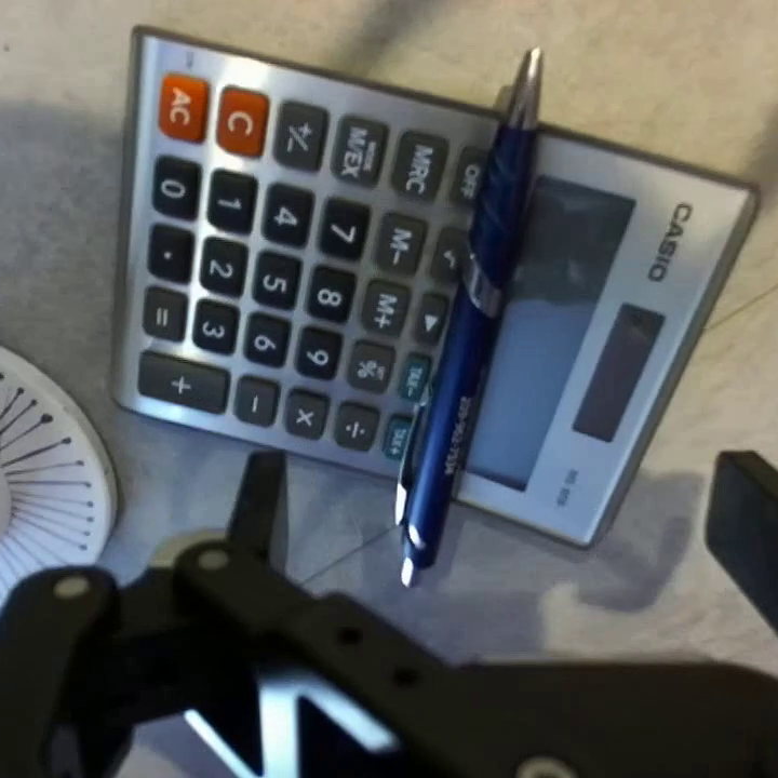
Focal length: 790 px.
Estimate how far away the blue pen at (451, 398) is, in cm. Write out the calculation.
Real size ≈ 13.5 cm
Edge pixels: (402, 579), (540, 74)
Size in the image = √((540 − 402)² + (579 − 74)²) = 524 px
Distance = focal length × real size / size in the image = 790 × 13.5 / 524 = 20.4 cm
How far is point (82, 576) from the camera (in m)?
0.11
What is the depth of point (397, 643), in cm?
9.0
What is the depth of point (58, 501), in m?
0.25
